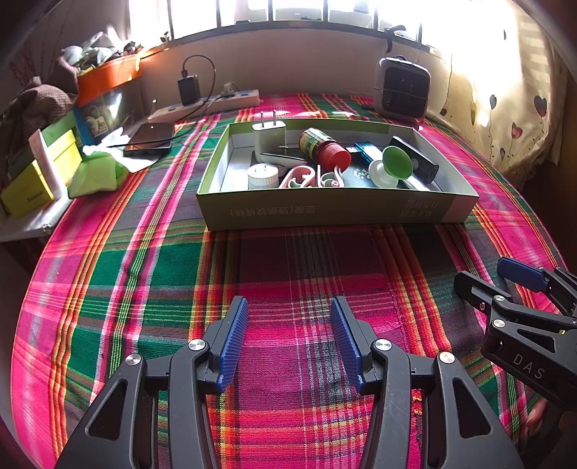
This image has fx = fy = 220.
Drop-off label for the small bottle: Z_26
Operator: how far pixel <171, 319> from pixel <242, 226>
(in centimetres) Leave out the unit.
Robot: 8.3
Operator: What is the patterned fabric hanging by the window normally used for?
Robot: Covering the window
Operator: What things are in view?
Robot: Table, cloth, open box of small items, curtain, speaker-like device, gripper arms
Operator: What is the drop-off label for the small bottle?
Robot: Z_26
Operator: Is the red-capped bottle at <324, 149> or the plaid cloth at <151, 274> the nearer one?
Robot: plaid cloth
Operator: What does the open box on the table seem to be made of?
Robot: It seems to be made of cardboard.
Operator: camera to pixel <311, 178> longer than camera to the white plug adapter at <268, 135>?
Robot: No.
